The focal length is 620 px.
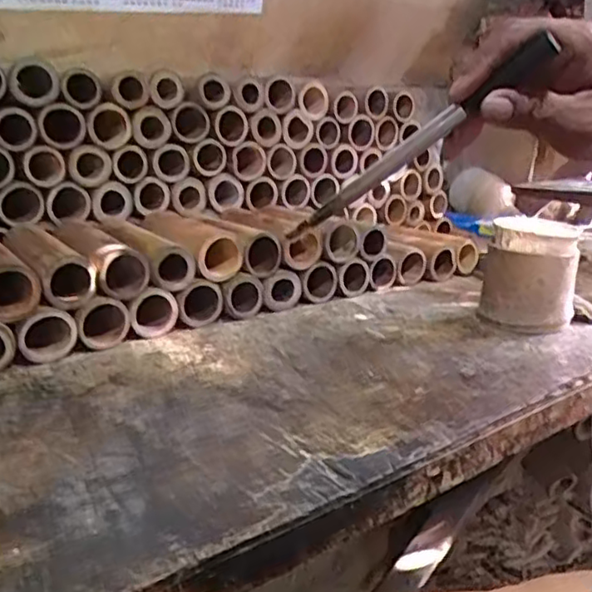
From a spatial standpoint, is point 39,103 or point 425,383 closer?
point 425,383

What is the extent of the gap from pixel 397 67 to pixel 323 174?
41.5cm

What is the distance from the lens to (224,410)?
0.533m

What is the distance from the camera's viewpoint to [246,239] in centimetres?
71.6

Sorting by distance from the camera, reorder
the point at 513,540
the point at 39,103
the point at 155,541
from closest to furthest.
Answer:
the point at 155,541, the point at 39,103, the point at 513,540

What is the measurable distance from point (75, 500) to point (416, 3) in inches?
43.30

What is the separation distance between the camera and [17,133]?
0.723 m

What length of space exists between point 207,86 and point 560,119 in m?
0.576

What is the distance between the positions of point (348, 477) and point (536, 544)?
27.49 inches

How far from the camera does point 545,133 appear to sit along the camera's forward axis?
348 mm

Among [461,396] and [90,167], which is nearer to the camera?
[461,396]

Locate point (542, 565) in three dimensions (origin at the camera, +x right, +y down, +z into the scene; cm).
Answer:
(40.8, 44.6, 101.8)

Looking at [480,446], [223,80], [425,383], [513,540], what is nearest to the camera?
[480,446]

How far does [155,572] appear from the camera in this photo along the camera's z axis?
1.165 feet

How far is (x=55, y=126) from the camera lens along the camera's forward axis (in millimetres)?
721

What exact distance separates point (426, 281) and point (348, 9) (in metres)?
0.554

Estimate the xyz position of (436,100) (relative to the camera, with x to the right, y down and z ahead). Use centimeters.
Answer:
(30.7, -42.6, 134.0)

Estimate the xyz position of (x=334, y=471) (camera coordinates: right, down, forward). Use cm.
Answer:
(2.8, 12.9, 45.2)

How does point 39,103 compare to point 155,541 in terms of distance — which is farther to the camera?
point 39,103

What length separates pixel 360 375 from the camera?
1.959 feet

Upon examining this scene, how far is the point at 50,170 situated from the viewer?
0.730 meters

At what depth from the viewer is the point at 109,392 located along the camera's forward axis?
1.824 ft
